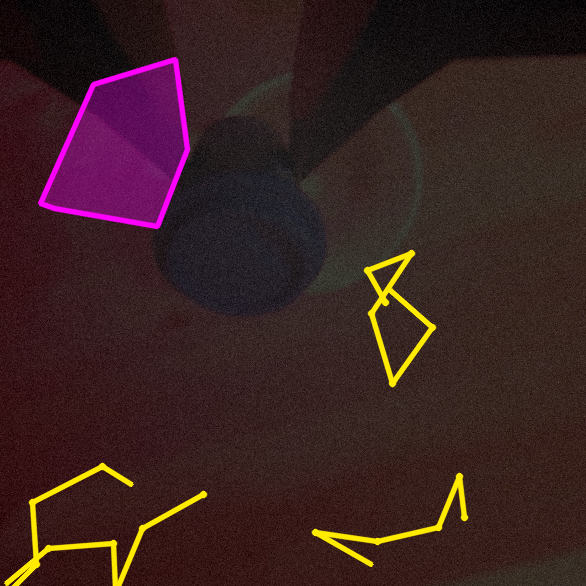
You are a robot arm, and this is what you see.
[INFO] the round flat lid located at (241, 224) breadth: 1.2 inches
